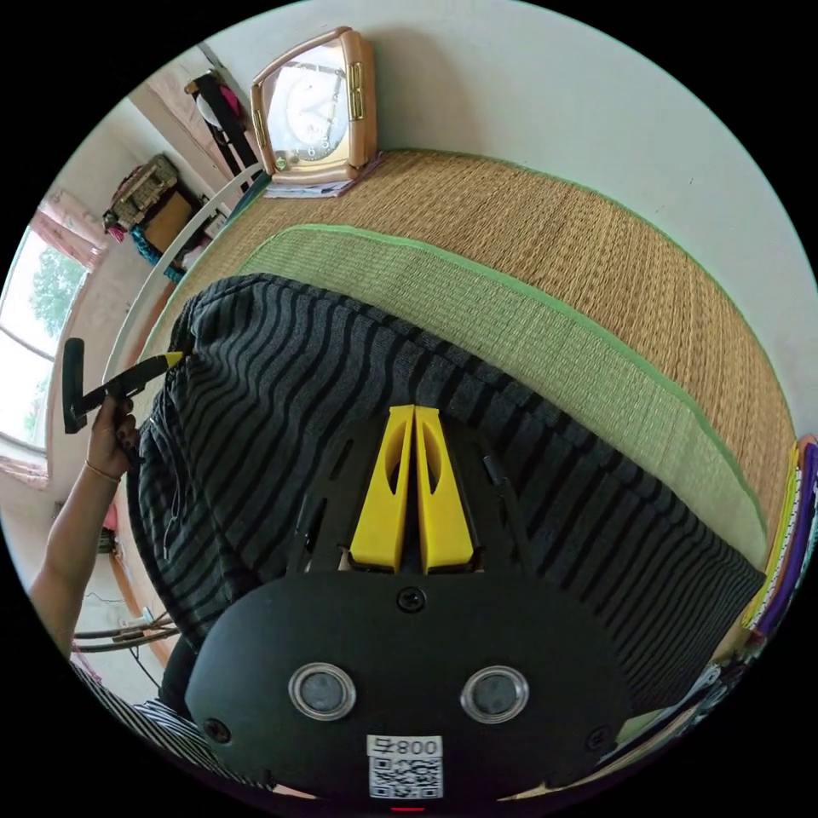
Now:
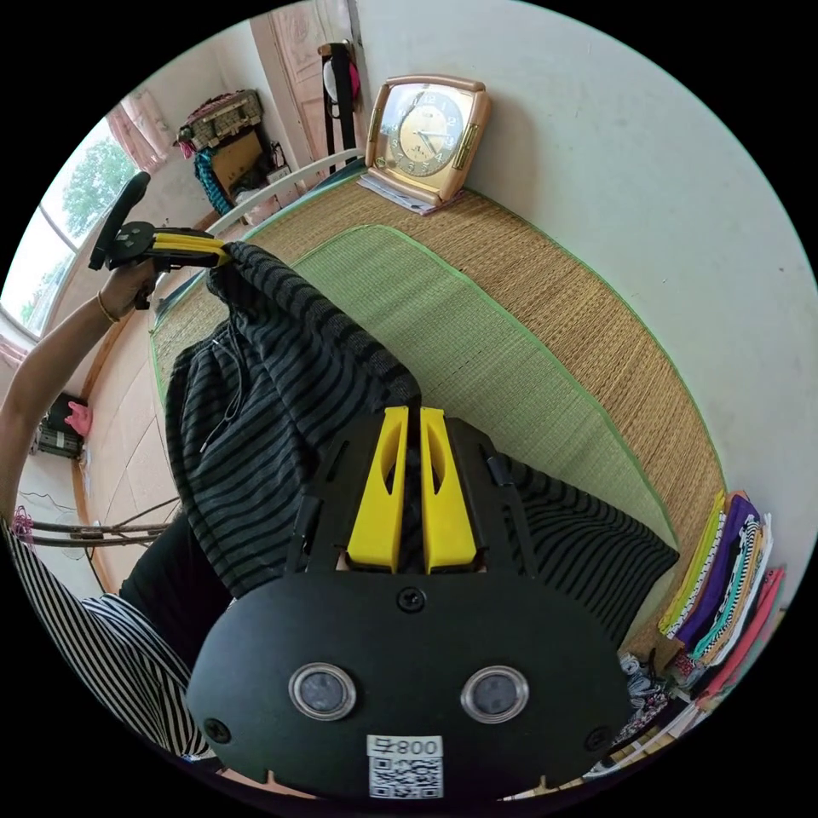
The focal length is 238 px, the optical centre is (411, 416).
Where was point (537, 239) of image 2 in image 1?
[500, 169]
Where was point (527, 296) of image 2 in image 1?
[519, 245]
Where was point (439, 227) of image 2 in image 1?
[361, 200]
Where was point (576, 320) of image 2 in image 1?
[606, 263]
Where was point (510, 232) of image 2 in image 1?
[461, 171]
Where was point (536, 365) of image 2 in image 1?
[576, 359]
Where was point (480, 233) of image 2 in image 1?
[418, 185]
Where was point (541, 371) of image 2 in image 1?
[587, 366]
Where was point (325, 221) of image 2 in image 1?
[232, 253]
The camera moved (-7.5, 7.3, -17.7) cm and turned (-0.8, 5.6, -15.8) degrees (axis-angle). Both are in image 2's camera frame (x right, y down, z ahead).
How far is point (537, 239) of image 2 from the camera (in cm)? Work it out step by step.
Same point in image 1: (500, 169)
Lens distortion: too large to triangulate
Estimated depth ≈ 43.8 cm
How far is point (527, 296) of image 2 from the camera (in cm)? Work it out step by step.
Same point in image 1: (519, 245)
Lens distortion: too large to triangulate
Estimated depth ≈ 40.6 cm
